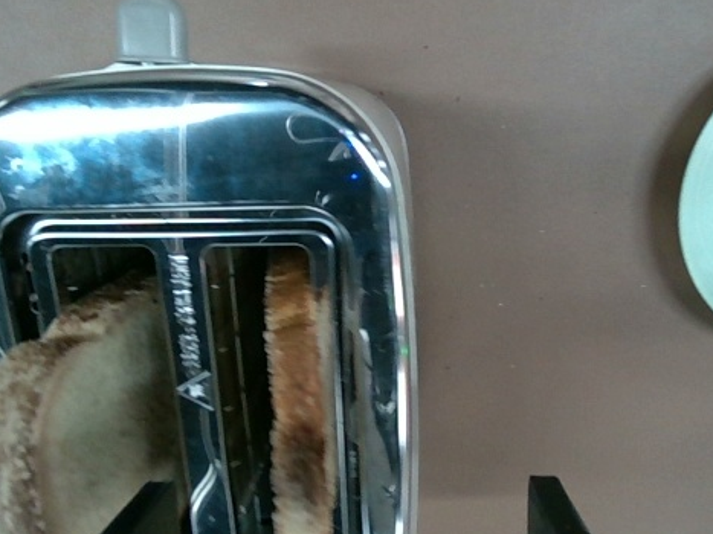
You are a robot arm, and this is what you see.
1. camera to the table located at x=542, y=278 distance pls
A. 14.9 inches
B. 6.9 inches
A. 14.9 inches
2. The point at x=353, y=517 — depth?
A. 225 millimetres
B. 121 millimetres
A. 225 millimetres
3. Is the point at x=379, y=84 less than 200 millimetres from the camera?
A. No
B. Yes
A. No
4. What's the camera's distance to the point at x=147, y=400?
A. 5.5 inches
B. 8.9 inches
B. 8.9 inches
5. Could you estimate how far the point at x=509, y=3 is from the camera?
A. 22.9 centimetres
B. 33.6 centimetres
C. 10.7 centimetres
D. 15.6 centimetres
B. 33.6 centimetres
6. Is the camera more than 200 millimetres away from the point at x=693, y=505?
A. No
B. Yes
B. Yes
